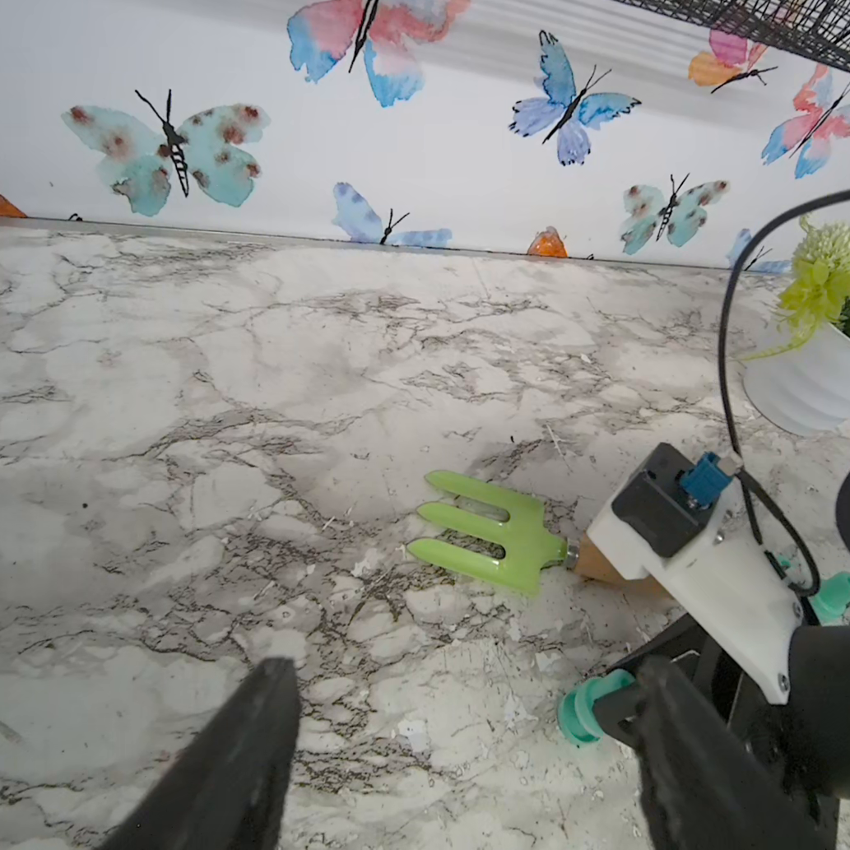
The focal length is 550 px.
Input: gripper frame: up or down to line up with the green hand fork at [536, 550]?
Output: Down.
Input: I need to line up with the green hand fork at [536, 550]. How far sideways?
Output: 0.053 metres right.
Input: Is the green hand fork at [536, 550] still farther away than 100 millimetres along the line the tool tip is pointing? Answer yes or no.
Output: Yes.
